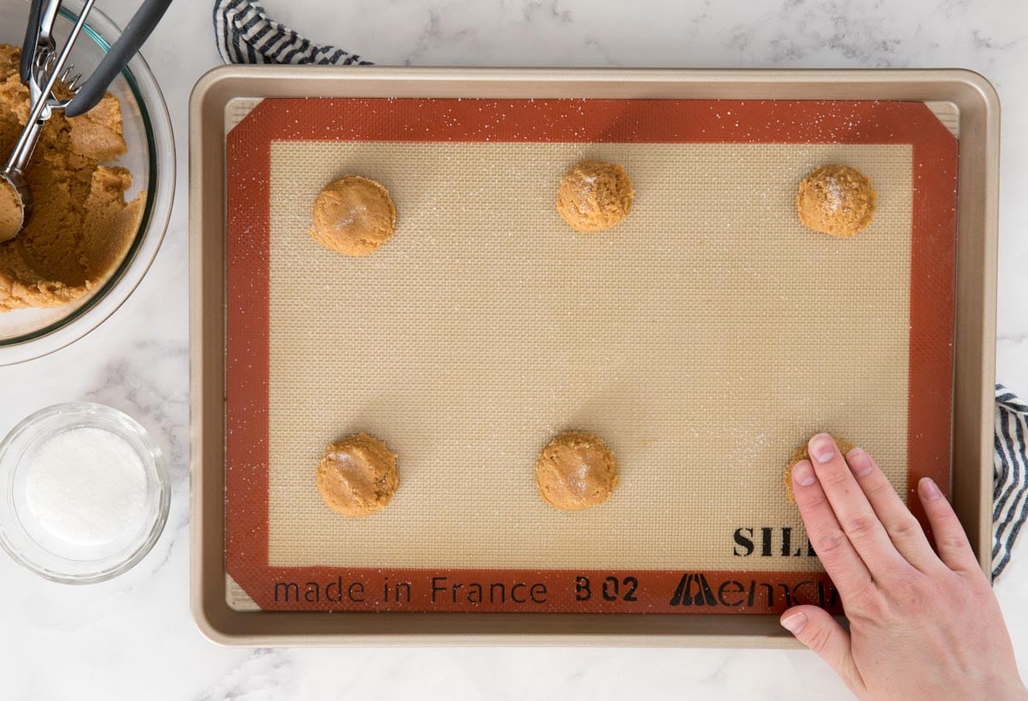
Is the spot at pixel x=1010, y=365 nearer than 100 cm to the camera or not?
Yes

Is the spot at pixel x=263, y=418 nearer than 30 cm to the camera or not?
No

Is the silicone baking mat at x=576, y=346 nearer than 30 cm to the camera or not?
No

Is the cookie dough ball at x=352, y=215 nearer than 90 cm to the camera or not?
Yes

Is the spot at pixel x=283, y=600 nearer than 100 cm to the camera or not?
Yes

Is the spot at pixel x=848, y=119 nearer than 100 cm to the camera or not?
Yes

